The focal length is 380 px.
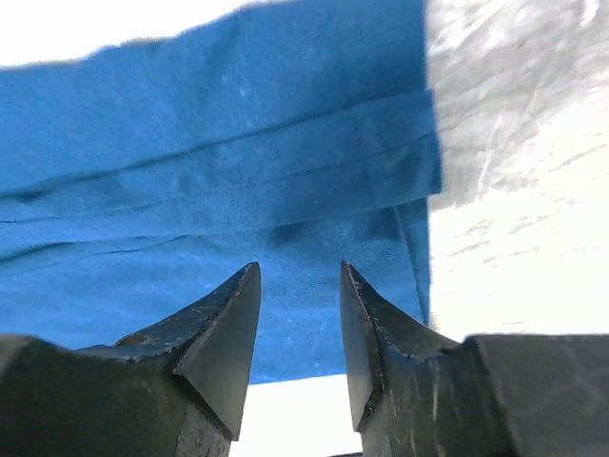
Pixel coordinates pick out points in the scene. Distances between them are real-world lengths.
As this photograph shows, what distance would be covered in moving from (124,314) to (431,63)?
184 mm

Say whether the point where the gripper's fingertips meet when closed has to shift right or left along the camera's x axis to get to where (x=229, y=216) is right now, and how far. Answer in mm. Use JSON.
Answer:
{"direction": "left", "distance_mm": 29}

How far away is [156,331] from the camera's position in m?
0.08

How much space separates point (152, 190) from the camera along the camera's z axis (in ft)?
0.50

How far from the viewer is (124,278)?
7.13 inches

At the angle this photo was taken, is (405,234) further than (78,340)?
No

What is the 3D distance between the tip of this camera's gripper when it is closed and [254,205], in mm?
34

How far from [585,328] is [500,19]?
0.18 meters

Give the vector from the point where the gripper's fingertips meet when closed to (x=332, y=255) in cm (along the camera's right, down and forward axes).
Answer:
(1.5, -0.5, 2.4)

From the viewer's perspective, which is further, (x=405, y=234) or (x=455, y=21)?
(x=405, y=234)

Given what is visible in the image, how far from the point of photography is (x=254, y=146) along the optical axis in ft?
0.47

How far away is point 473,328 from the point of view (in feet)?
0.68

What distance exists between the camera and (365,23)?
120mm

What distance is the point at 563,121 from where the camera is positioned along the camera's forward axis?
0.14m

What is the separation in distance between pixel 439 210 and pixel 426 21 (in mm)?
76

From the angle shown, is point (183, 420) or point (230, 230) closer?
point (183, 420)

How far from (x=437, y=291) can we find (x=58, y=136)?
183 mm

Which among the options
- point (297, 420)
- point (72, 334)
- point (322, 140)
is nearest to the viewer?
point (322, 140)

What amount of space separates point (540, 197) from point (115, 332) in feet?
0.72

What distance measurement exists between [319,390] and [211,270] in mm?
122

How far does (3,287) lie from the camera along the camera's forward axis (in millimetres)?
186

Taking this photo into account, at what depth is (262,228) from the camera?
0.16m

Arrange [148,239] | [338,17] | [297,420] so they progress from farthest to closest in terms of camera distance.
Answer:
[297,420], [148,239], [338,17]

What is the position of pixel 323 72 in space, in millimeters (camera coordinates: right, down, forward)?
(4, -53, 128)

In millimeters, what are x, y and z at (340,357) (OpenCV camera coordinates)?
(16, 74, 211)

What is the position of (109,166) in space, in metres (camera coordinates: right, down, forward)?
(-0.081, -0.024, 0.149)

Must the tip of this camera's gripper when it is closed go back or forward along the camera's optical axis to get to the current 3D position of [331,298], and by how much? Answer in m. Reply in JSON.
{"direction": "forward", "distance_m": 0.038}
